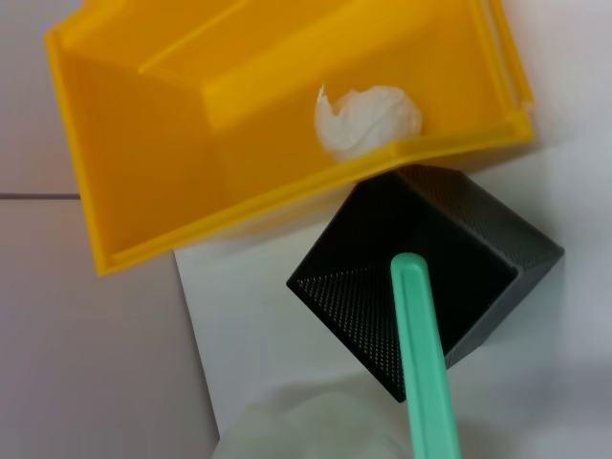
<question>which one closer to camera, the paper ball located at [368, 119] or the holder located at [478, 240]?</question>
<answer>Going with the holder.</answer>
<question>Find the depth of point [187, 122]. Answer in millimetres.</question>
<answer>It's roughly 389 mm from the lens.</answer>
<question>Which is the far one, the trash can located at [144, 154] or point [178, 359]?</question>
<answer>Point [178, 359].</answer>
